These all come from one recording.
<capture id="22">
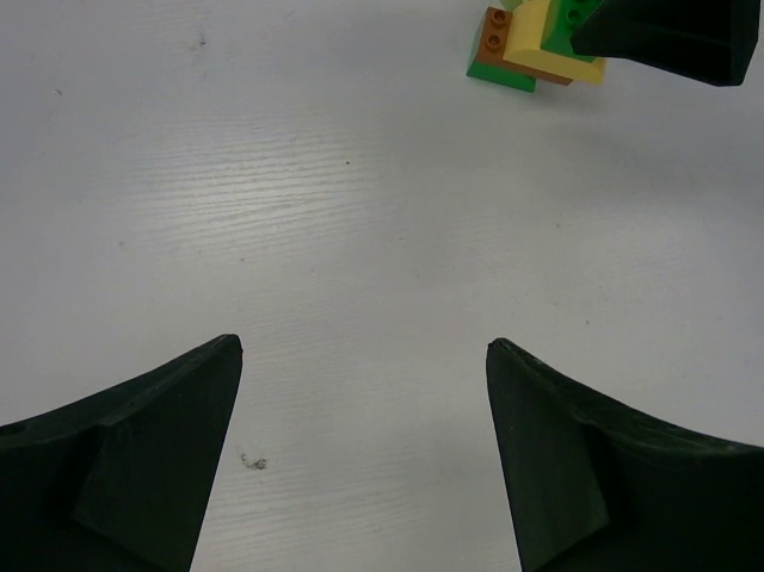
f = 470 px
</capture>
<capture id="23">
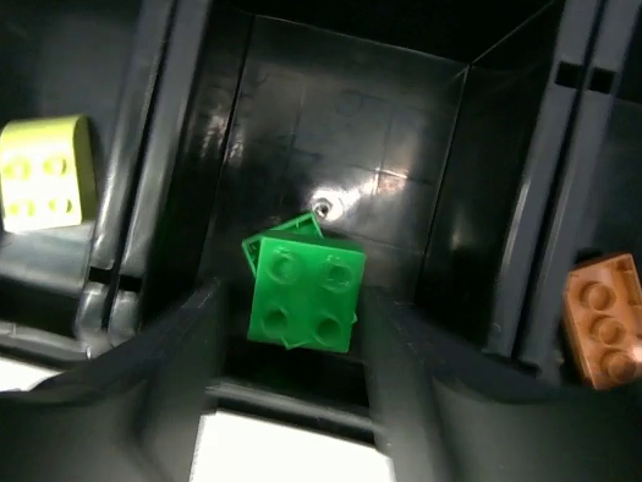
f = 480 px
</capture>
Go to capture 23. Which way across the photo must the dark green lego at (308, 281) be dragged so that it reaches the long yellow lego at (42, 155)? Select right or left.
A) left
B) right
A)
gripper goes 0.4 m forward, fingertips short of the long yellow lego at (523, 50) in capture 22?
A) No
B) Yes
A)
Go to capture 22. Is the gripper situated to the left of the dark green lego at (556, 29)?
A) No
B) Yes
B)
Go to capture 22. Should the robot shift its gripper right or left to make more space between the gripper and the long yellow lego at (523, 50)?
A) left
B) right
A)
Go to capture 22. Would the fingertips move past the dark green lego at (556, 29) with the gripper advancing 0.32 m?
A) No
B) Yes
B)
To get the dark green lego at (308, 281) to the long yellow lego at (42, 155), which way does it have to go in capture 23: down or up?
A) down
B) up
B)
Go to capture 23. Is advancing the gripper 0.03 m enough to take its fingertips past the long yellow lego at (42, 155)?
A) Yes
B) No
B)
